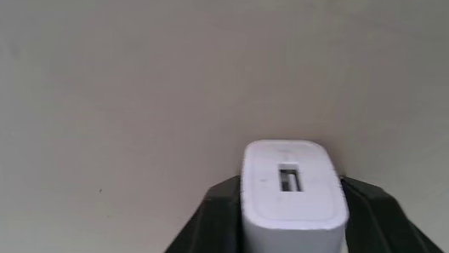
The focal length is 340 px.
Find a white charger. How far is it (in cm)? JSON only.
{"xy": [292, 245], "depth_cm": 7.5}
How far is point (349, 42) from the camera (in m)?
0.079
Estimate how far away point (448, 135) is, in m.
0.092
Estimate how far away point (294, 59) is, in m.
0.081
